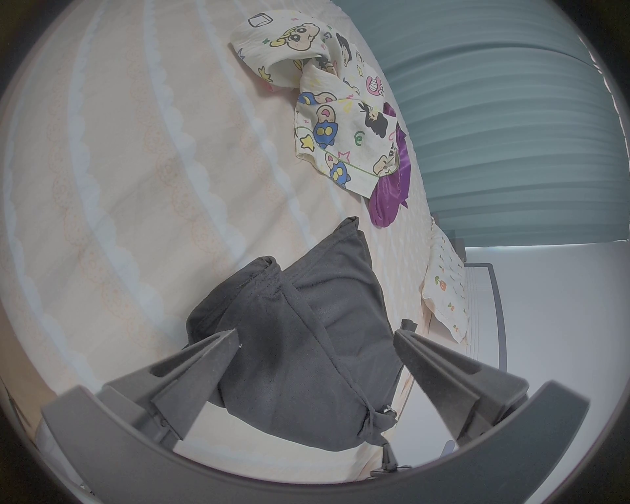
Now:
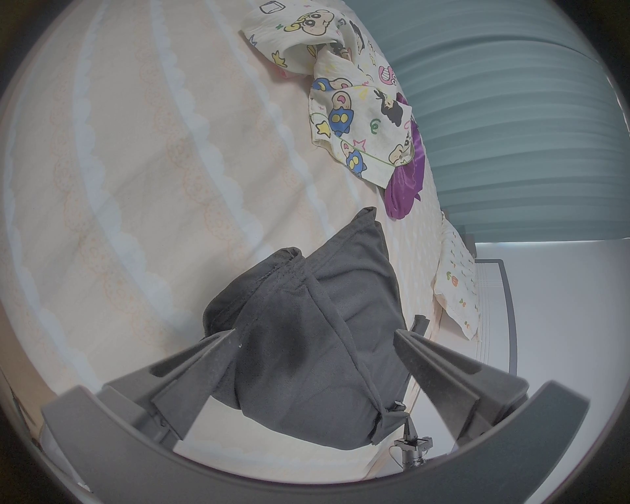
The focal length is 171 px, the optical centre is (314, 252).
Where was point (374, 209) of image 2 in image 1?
[357, 219]
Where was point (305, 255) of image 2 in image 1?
[283, 264]
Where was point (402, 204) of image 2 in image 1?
[386, 213]
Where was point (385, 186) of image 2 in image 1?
[369, 196]
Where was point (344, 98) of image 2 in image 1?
[328, 112]
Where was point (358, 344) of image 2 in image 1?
[340, 349]
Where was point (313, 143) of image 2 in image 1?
[297, 157]
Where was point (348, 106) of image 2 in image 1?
[333, 120]
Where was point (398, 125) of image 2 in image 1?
[382, 137]
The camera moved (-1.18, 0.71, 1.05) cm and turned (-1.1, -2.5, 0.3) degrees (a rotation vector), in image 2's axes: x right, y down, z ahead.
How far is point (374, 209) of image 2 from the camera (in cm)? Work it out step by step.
Match in image 1: (357, 219)
Lens distortion: small
With the camera's turn undone = (357, 219) rotated by (1.1, 2.5, -0.3) degrees = (365, 215)
Disparity in x = 365 - 374 = -9 px, too small to triangulate
Depth ≈ 22.3 cm
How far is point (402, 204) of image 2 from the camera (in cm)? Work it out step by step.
Match in image 1: (386, 213)
Lens distortion: too large to triangulate
Depth ≈ 27.9 cm
